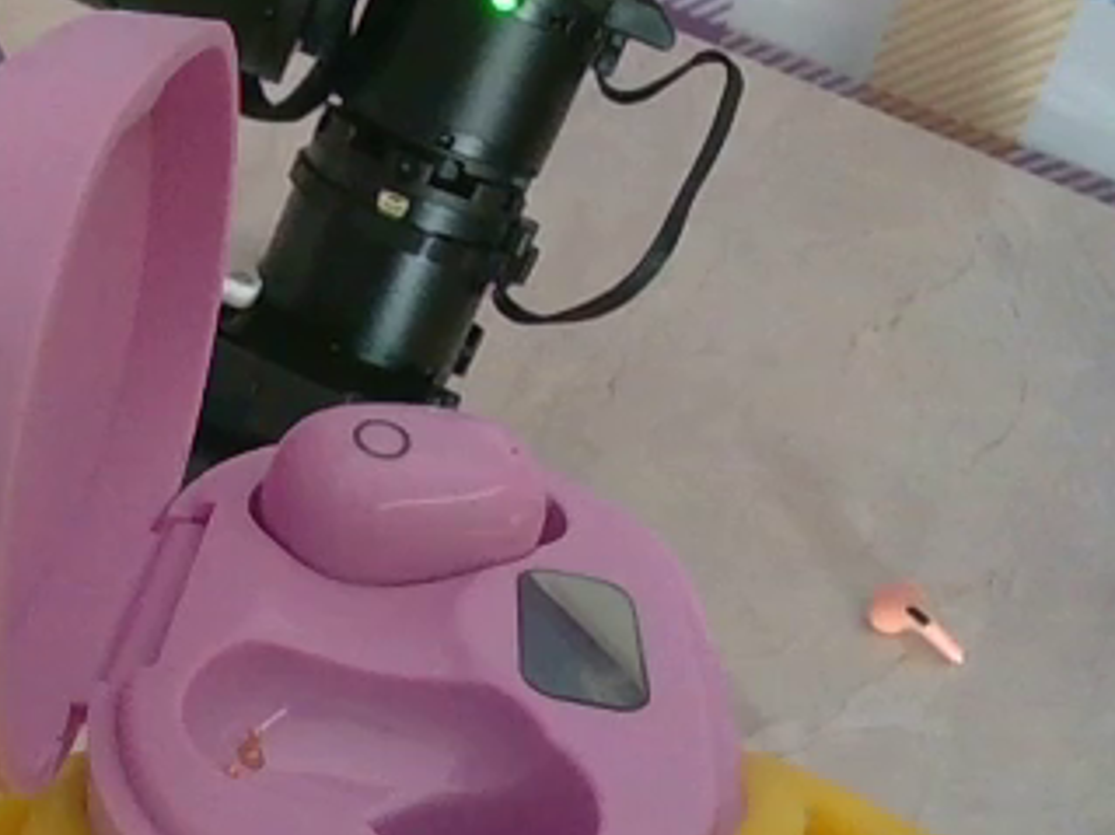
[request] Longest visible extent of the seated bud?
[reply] approx. 21 mm
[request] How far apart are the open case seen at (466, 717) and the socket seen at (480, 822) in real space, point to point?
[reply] approx. 6 mm
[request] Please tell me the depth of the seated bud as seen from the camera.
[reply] approx. 95 mm
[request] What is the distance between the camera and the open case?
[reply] approx. 84 mm
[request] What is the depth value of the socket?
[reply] approx. 81 mm
